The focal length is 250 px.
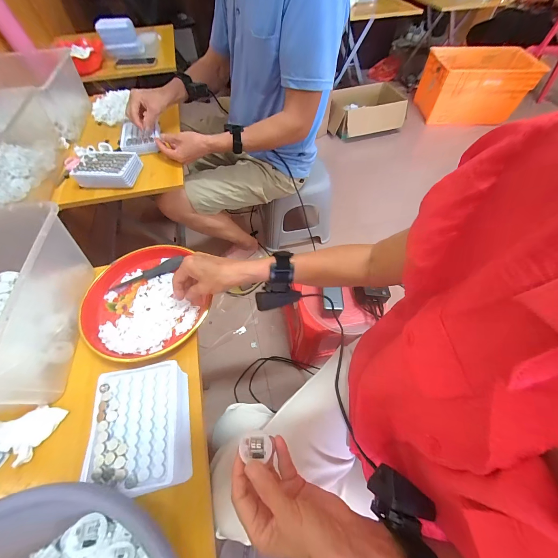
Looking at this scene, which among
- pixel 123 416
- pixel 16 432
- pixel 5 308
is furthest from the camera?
pixel 5 308

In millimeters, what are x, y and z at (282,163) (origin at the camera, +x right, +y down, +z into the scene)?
(9, -358, 765)

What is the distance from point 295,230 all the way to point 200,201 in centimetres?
44.3

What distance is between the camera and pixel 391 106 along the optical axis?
5.149 feet

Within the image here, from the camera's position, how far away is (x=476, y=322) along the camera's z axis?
190 mm

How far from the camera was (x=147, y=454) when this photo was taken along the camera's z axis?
0.275 m

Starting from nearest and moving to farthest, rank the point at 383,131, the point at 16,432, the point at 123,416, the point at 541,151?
the point at 541,151
the point at 123,416
the point at 16,432
the point at 383,131

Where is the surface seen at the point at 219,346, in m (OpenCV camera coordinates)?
(-0.218, 0.250, 0.912)

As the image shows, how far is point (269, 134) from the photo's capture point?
62.1cm

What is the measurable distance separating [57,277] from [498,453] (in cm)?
62.5

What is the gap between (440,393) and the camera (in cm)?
22.4

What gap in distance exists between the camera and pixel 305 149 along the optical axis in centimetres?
74.3

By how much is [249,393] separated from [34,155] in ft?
2.996

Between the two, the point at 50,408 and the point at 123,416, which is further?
the point at 50,408

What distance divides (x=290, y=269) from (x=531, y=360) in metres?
0.275

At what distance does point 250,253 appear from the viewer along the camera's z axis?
110.8 cm

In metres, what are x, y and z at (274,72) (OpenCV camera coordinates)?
(-0.010, -0.487, 0.582)

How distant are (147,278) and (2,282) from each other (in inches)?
9.81

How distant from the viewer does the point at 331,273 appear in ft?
1.235

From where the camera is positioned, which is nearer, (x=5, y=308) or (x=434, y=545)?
(x=434, y=545)

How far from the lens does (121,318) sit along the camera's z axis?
0.423 m

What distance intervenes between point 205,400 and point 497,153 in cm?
88.4

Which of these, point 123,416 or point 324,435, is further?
point 324,435
